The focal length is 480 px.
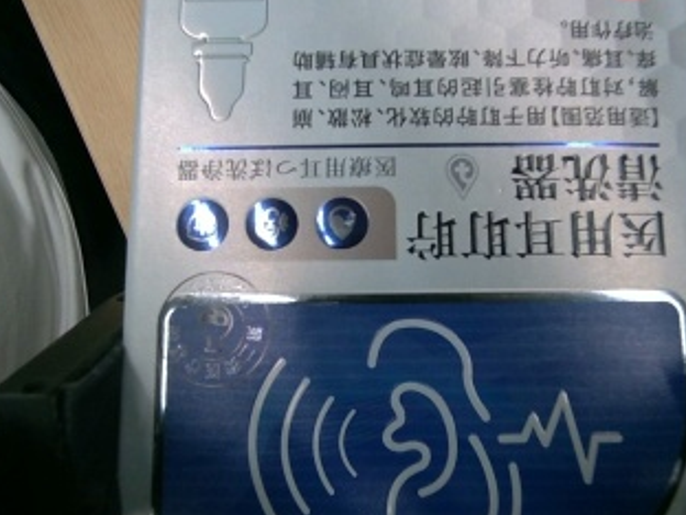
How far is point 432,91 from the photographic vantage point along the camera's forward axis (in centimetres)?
7.1

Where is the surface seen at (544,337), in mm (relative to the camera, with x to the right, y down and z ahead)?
(28, 11, 64)

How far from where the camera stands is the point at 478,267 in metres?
0.066

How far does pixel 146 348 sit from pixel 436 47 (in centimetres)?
6.1

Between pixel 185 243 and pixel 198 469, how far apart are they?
3.1 cm

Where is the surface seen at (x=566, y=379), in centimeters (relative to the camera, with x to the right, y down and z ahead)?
(3.0, 1.7, 6.4)

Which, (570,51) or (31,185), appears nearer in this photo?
(570,51)

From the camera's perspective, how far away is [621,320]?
64 millimetres

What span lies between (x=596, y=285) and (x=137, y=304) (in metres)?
0.065

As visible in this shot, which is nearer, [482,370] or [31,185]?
[482,370]

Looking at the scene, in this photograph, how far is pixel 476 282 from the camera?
0.066 meters

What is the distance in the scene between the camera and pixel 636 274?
6.5 centimetres

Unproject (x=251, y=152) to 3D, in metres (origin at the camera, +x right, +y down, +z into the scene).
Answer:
(-0.013, -0.015, 0.071)

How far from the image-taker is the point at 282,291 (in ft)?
0.222

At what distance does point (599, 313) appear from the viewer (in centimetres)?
6.5

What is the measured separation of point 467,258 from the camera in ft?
0.219

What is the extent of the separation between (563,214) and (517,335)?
0.019m

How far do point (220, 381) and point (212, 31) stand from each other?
2.07 inches

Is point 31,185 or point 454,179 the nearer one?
point 454,179

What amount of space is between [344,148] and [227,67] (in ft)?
0.073

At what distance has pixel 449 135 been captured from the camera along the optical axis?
2.74 inches
